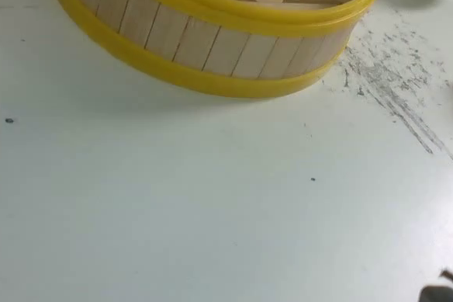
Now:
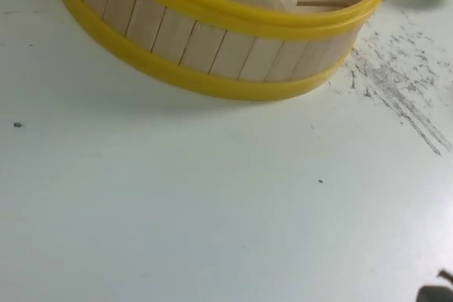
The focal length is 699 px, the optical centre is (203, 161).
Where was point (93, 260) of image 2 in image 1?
[85, 257]
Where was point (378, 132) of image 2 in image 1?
[371, 130]
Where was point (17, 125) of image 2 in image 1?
[8, 120]
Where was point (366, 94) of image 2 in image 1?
[359, 92]
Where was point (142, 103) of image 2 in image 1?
[135, 100]
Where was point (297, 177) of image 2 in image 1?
[290, 175]
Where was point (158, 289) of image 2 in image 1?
[150, 286]
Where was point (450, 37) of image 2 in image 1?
[443, 36]
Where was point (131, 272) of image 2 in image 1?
[123, 269]
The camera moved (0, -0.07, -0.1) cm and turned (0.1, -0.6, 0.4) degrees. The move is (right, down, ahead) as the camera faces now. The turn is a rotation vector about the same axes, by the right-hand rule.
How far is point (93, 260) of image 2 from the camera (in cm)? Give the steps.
Same point in image 1: (85, 257)
Lens distortion: small
With the camera's turn undone = (85, 257) rotated by (-0.1, 0.6, -0.4) degrees = (93, 259)
Parallax in y = 259 − 260 = -1 px, too small to triangulate
Estimated depth ≈ 34.3 cm
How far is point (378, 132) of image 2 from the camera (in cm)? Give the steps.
Same point in image 1: (371, 130)
Lens distortion: small
With the camera's turn undone = (371, 130) rotated by (-0.1, 0.6, -0.4) degrees = (379, 130)
Parallax in y = 130 − 132 = -2 px, too small to triangulate
Estimated depth ≈ 46.8 cm
